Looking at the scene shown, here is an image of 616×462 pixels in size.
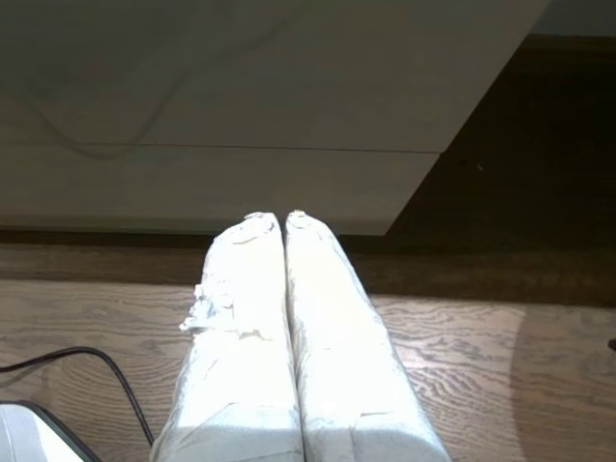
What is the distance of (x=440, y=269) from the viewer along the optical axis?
3.016 feet

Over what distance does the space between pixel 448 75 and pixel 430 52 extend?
0.110 feet

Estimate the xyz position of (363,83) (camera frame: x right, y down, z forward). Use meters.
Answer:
(0.042, -0.117, 0.511)

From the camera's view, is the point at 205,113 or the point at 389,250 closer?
the point at 205,113

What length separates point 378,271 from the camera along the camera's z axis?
0.913 meters

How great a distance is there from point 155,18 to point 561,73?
80.9cm

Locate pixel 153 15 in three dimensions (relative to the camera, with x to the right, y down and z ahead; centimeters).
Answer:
(-10.8, -14.8, 42.4)

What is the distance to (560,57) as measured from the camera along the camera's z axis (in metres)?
1.062

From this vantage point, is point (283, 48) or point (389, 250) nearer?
point (283, 48)

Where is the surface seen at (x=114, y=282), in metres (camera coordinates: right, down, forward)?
(-0.287, 0.077, 0.878)

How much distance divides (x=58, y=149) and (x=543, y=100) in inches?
30.03

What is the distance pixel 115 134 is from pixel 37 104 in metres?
0.079

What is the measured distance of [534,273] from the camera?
931 mm

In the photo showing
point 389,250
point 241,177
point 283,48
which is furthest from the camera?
point 389,250

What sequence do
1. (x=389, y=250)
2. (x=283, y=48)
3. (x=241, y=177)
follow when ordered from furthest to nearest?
(x=389, y=250)
(x=241, y=177)
(x=283, y=48)

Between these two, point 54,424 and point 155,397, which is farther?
point 155,397

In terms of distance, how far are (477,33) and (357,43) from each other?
8.2cm

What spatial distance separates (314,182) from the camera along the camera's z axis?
2.235 feet

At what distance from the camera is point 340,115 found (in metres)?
0.555

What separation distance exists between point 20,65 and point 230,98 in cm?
17.1

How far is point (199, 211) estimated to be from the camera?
757 mm

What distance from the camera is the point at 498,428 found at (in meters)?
0.849

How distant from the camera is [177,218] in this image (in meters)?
0.786
